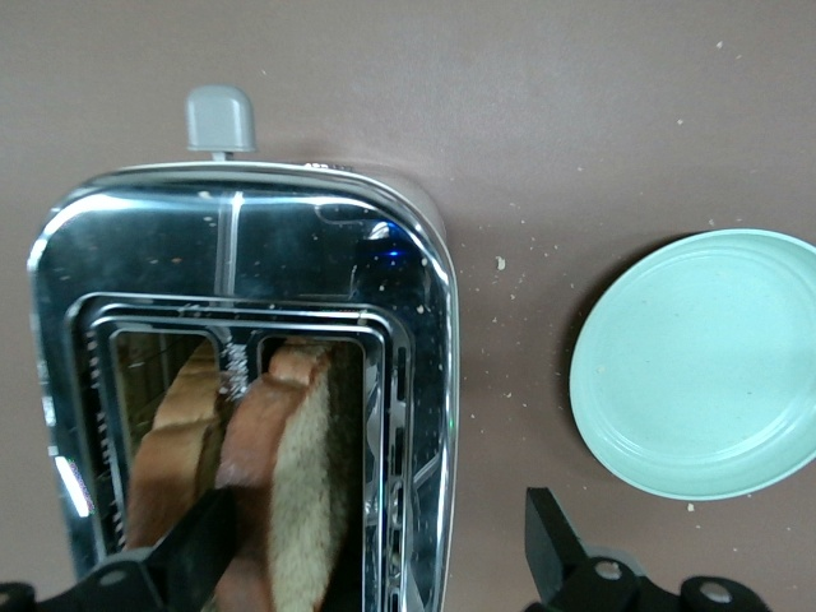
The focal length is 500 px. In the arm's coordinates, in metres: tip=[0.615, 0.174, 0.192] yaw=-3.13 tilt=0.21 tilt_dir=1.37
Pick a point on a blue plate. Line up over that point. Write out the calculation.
Blue plate: at (692, 375)
Spot straight below the gripper: (385, 469)
Offset right in the picture ≈ 0.204 m
Offset up in the picture ≈ -0.045 m, after correcting for the viewing angle (in raw pixels, the point is above the landing spot)
Picture right, in the arm's axes = (cos(yaw), sin(yaw)) = (cos(-3.13), sin(-3.13)) = (-1.000, -0.012)
Picture up, in the arm's axes = (-sin(yaw), cos(yaw)) = (0.012, -1.000)
Move = offset right × picture right + offset up × picture up = 0.204 × (-1.000, -0.012) + (-0.045) × (0.012, -1.000) = (-0.205, 0.043) m
Target = tip + move = (0.615, 0.174) + (-0.205, 0.043) = (0.410, 0.217) m
Distance to move = √((-0.205)² + 0.043²) = 0.209 m
Lined up before moving (within 0.02 m)? 0.209 ≥ 0.02, so no
